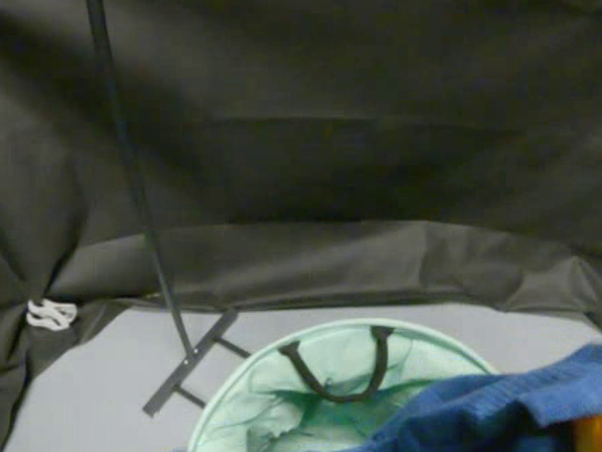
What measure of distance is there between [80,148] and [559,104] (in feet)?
2.622

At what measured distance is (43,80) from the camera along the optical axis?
0.563m

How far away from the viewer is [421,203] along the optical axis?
0.791m

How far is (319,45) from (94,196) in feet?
1.618

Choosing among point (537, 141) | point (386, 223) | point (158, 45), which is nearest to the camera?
point (158, 45)

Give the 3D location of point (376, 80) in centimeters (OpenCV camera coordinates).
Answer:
(11.1, -25.4, 61.5)

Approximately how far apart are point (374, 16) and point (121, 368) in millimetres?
864

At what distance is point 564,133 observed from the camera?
0.651m

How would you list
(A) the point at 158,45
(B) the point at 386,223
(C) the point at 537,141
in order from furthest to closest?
(B) the point at 386,223, (C) the point at 537,141, (A) the point at 158,45

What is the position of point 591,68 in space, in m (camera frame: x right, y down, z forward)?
(0.459, -0.334, 0.547)

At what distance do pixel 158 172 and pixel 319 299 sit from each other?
0.462m

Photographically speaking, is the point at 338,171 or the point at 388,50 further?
the point at 338,171

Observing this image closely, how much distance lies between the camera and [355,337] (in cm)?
53.3

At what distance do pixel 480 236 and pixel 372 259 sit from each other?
0.247m

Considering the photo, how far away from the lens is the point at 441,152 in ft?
2.325

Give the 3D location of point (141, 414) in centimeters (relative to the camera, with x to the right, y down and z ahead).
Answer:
(-31.4, 39.9, 71.8)

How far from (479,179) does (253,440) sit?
0.629m

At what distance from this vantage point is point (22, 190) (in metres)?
0.679

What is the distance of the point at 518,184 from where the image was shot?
0.747 m

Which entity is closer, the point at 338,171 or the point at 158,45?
the point at 158,45

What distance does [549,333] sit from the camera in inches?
37.24

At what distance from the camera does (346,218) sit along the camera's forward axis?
0.813 meters

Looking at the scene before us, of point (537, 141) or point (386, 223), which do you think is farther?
point (386, 223)
